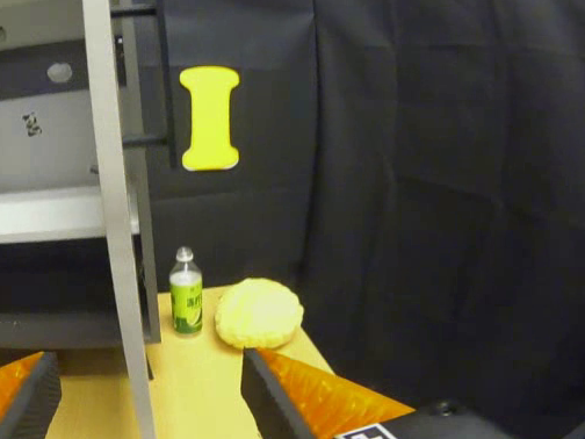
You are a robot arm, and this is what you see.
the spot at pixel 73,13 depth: 535 mm
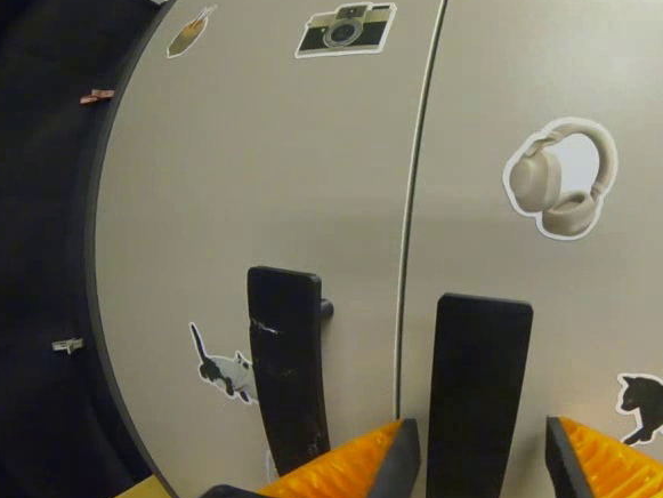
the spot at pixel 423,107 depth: 157 mm
